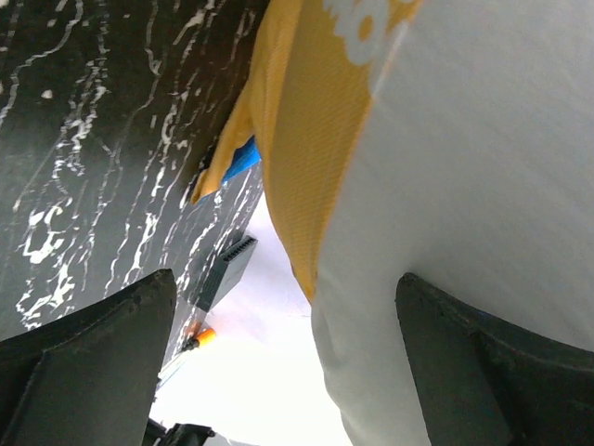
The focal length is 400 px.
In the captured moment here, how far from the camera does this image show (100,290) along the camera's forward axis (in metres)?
0.341

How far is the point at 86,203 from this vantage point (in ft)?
0.869

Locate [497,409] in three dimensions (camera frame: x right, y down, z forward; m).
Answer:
(0.038, 0.035, 0.075)

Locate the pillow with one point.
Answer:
[535,167]

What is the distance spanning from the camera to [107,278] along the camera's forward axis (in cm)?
34.1

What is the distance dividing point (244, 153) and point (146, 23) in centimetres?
25.5

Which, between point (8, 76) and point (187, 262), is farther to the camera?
point (187, 262)

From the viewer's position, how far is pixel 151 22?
0.786 ft

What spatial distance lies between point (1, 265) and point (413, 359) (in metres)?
0.221

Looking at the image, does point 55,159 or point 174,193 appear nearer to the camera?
point 55,159

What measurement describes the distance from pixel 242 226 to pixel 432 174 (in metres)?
0.618

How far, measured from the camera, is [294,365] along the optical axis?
0.846 m

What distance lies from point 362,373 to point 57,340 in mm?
118

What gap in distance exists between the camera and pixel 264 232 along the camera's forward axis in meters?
0.821

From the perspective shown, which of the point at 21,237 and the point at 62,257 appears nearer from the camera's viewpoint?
the point at 21,237

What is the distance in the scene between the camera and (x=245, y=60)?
0.393 m

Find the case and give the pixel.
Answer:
(313, 139)

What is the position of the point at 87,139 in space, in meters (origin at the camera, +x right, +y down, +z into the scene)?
(-0.125, -0.049, 0.236)

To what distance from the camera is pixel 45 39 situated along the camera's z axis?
0.178 metres
